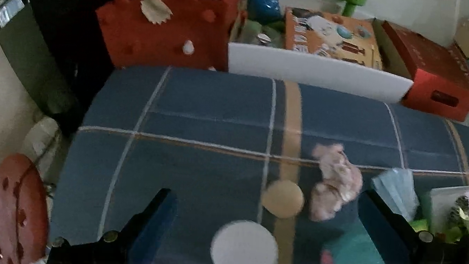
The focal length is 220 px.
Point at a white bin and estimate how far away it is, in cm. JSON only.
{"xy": [313, 68], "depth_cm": 39.6}
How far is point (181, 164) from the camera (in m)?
0.270
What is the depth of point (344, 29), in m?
0.459
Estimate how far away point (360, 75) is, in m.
0.399
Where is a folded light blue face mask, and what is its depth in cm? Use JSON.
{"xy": [397, 194], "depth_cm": 26.5}
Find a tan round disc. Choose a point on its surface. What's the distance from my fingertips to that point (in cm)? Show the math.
Where the fingertips would meet: pixel (266, 186), depth ~ 13.1 cm
Tan round disc: pixel (283, 199), depth ~ 25.5 cm
Forward = object depth - fingertip depth = 25.5 - 13.1 = 12.4 cm
Right of the fingertips ~ 2.1 cm
Down from the fingertips ~ 5.1 cm
Straight-line distance = sqrt(forward**2 + right**2 + down**2) = sqrt(12.4**2 + 2.1**2 + 5.1**2) = 13.6 cm
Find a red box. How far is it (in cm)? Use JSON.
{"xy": [435, 71], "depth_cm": 44.6}
